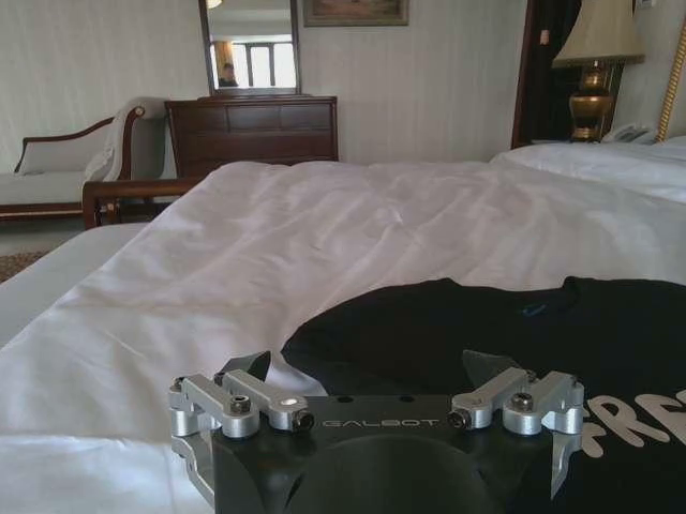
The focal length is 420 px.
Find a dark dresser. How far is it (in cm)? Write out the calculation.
Location: (218, 131)
Edge pixels: (171, 139), (336, 123)
Apparent size = sqrt((336 - 171)^2 + (139 - 123)^2) = 166 px
Actual size: about 111.9 cm
Distance from the camera = focal length * actual size / apparent size = 420 * 111.9 / 166 = 283.1 cm
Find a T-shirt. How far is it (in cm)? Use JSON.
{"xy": [399, 339], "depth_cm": 39.5}
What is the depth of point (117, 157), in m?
2.609
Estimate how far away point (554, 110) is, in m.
3.305
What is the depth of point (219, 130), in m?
2.852
